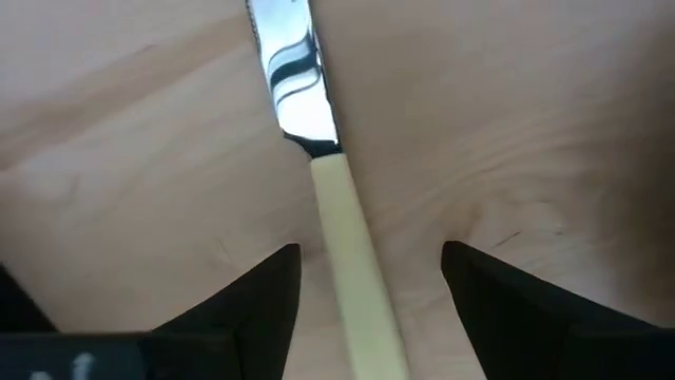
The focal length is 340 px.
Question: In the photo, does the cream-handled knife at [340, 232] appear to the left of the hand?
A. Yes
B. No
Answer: A

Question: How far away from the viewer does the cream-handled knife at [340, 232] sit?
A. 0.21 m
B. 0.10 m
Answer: B

